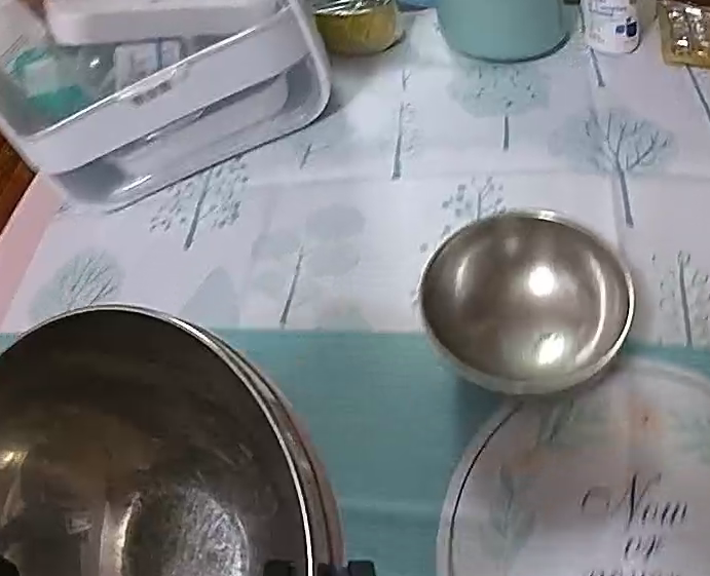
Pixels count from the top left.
> In this picture, how far from the camera is pixel (583, 570)? Tell me briefly.
27.0 cm or so.
> How far does pixel (534, 385) lie from the point of view of this shot? Tell me briefly.
It's 27.7 cm away.
> What's the camera-distance offset of pixel (461, 458) beyond pixel (75, 416)? Tell me briefly.
My estimate is 16.9 cm.
> What's the camera's distance to pixel (383, 411)? Tell me briefly.
35.0 cm, roughly.
> So which is further, pixel (321, 426) or pixel (417, 567)? Tell me briefly.
Pixel (321, 426) is farther.
> Measure pixel (461, 458) to pixel (321, 426), straight line. Tell me briefly.
The distance is about 8.4 cm.
